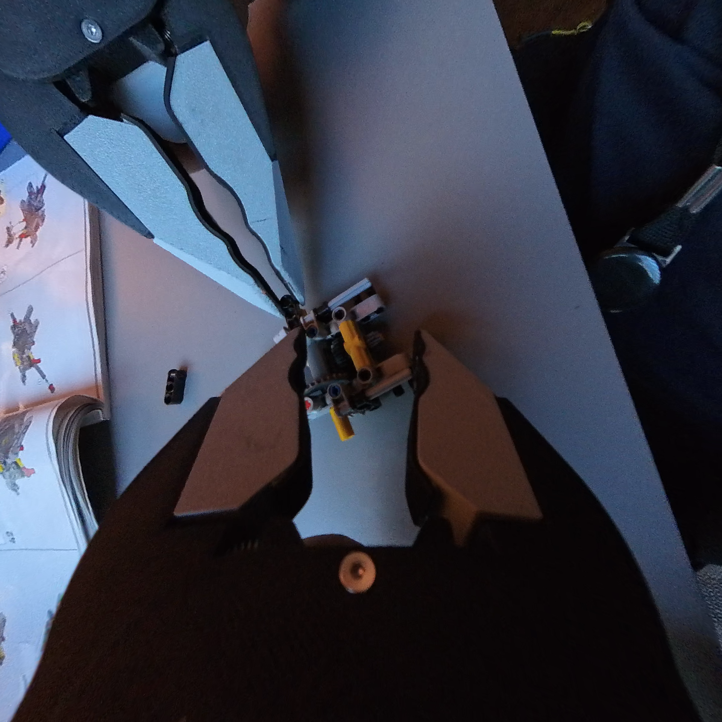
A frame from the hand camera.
**Question:** Let me know the depth of the grey table at x=449, y=195. In centimetres, please.
**Answer:** I'd estimate 15.6 cm.

**Question:** Tell me which of the spot at x=685, y=580 and the spot at x=511, y=525 is more distant from the lens.
**Answer:** The spot at x=685, y=580 is the farther one.

**Question:** How much distance separates the camera from the spot at x=707, y=133 in centimetres?
**Answer:** 11.4 cm from the camera.

**Question:** Give me the depth of the spot at x=375, y=128. In centimetres, please.
**Answer:** Estimated at 17.4 cm.

**Question:** How much more depth does the spot at x=678, y=646 have than the spot at x=581, y=501 in centimetres?
**Answer:** The spot at x=678, y=646 is 4.6 cm farther back.

**Question:** What's the camera depth reading for the spot at x=605, y=411 in centimetres?
**Answer:** Its depth is about 12.6 cm.

